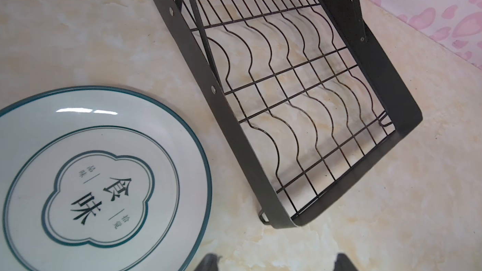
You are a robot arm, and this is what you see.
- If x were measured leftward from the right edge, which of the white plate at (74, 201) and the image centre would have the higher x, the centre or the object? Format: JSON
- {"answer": "the object"}
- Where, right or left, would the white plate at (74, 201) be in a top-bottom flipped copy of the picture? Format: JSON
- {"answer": "left"}
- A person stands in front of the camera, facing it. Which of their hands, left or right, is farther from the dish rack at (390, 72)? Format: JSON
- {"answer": "right"}
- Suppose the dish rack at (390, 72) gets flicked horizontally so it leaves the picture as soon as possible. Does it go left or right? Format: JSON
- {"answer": "right"}
